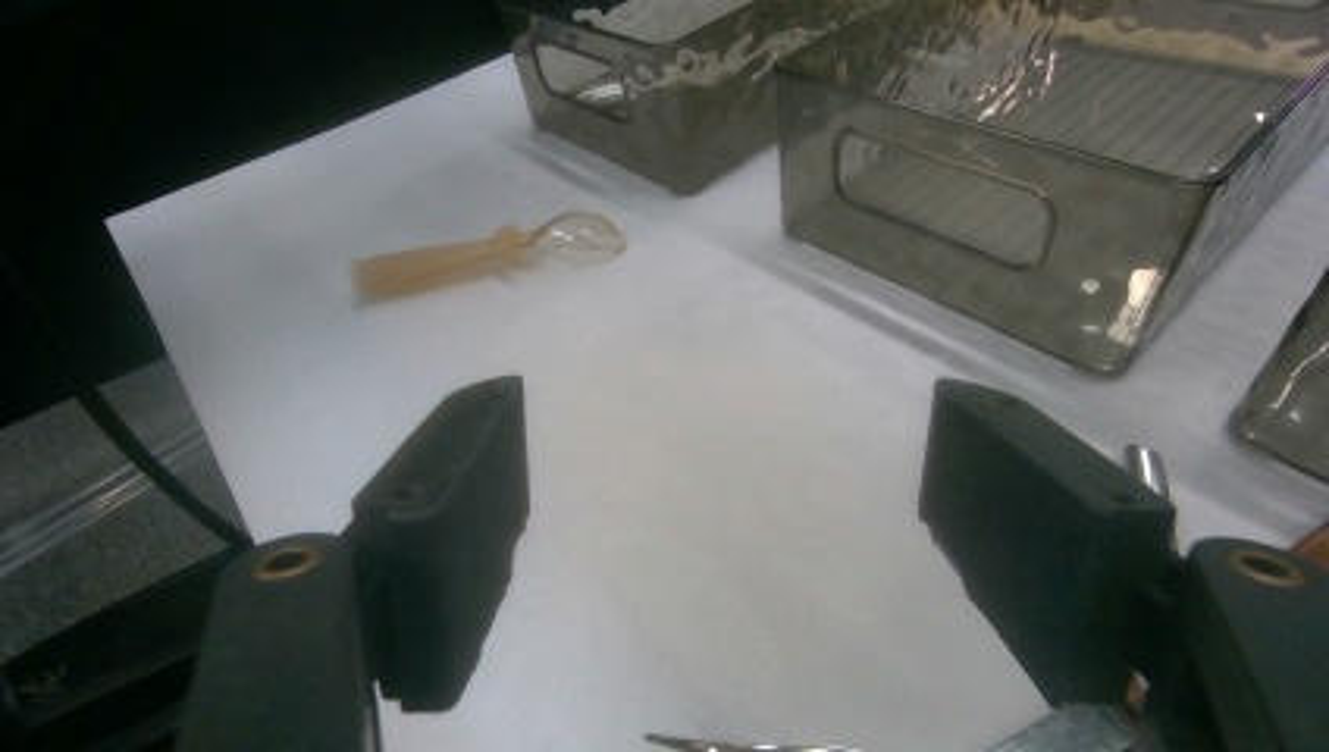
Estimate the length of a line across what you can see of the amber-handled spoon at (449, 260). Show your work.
True size ~ 12.6 cm
Edges: (355, 277), (617, 231)
Size in the image = sqrt((617 - 355)**2 + (277 - 231)**2) = 266 px
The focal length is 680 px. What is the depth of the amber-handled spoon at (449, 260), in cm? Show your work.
Distance from the camera = focal length * true size / size in the image = 680 * 12.6 / 266 = 32.2 cm
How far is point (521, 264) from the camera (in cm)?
32.6
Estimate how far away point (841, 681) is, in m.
0.176
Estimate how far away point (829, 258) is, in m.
0.297
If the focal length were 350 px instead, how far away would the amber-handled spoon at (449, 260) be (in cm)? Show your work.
Distance from the camera = focal length * true size / size in the image = 350 * 12.6 / 266 = 16.6 cm
